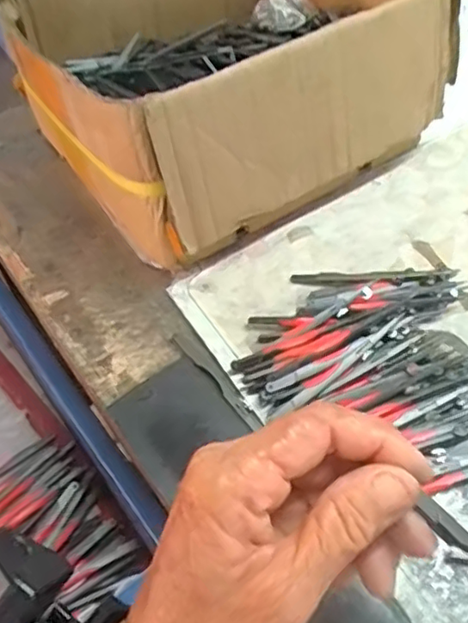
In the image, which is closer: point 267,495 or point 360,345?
point 267,495

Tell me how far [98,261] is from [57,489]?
167 millimetres

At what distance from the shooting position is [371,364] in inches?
14.99

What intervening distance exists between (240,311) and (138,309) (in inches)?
2.82

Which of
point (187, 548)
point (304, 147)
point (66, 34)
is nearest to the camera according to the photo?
point (187, 548)

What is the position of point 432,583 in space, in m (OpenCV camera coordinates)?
(0.100, 0.138, 0.323)

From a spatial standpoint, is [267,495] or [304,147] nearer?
[267,495]

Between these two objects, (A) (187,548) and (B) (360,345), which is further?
(B) (360,345)

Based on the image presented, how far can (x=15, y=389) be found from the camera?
0.528 metres

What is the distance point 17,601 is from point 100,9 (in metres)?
0.456

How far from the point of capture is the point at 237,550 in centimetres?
19.1

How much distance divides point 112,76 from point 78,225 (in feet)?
0.383

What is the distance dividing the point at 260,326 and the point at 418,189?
0.186 meters

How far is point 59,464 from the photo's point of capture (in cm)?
47.5

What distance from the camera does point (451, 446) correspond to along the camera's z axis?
36.3 centimetres

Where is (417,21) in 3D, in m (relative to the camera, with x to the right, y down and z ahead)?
(0.128, -0.203, 0.430)

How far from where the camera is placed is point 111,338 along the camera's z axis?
1.400 feet

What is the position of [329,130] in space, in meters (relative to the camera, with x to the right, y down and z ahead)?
(0.067, -0.128, 0.438)

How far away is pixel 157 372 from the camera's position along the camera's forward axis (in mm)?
406

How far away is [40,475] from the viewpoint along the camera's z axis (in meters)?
0.471

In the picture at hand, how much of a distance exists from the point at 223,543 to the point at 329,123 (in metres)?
0.324

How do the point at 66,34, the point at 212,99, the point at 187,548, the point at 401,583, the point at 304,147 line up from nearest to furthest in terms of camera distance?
the point at 187,548 < the point at 401,583 < the point at 212,99 < the point at 304,147 < the point at 66,34

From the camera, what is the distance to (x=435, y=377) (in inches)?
14.86
